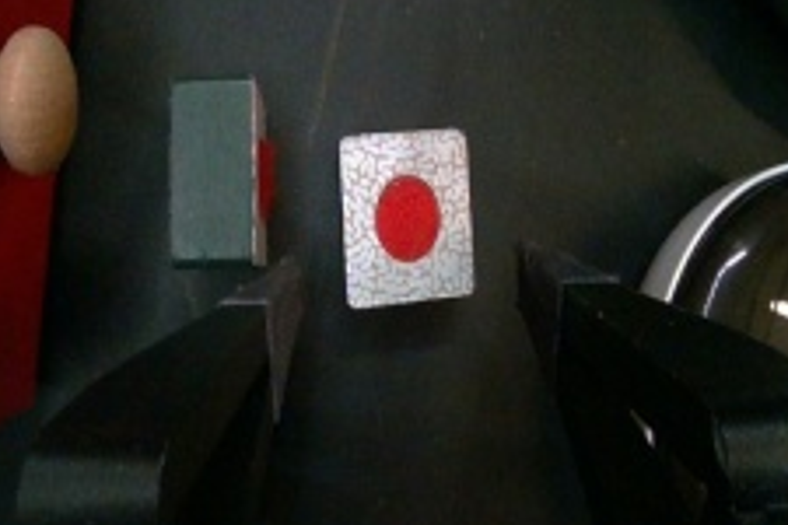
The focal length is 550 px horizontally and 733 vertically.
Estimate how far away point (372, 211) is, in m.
0.150
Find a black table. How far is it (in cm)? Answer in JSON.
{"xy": [597, 54], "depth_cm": 19.0}
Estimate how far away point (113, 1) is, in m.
0.172
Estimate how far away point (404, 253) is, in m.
0.149
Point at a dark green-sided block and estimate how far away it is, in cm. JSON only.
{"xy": [218, 166], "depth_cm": 14.3}
